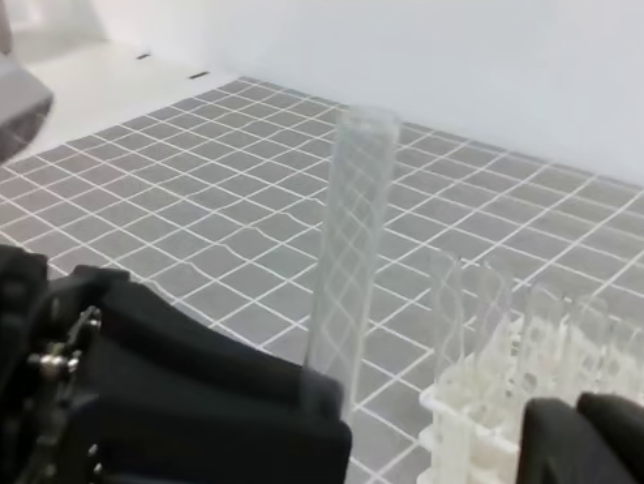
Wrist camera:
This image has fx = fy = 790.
The scene depth at the point at [121, 73] is 44 in.
The scene depth at the point at [471, 365] is 17 in.
The scene depth at the point at [129, 179] is 32 in.
The scene depth at the point at [69, 262] is 26 in.
The scene depth at the point at [223, 78] is 42 in.
